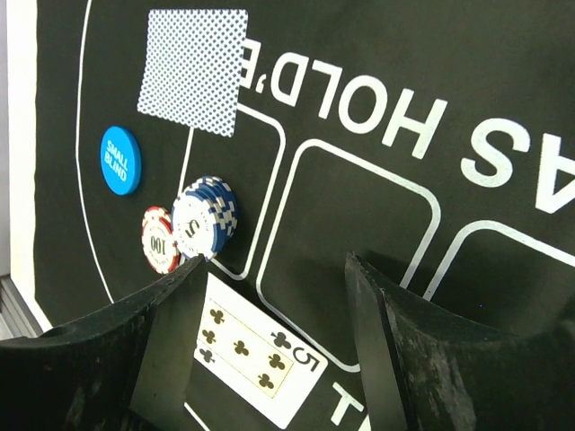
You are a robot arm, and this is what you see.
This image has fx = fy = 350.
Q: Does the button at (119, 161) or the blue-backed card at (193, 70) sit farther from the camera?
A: button
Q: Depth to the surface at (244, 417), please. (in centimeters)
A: 22.0
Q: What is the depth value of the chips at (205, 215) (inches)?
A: 7.2
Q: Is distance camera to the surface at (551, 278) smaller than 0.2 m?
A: Yes.
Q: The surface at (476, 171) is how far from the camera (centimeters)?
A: 12.1
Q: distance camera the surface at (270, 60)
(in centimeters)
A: 16.8
